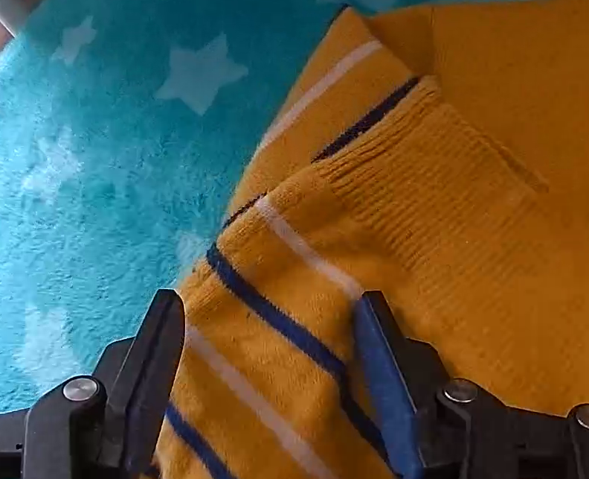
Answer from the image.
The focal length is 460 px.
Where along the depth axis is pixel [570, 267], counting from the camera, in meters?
0.120 meters
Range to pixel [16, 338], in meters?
0.221 meters
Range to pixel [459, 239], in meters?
0.125 meters
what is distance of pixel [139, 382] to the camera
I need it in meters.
0.084 meters
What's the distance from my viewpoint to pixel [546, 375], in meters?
0.108 meters
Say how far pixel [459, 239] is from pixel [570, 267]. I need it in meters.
0.038 meters
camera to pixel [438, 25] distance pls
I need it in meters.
0.164 meters
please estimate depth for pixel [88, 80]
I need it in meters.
0.275 meters
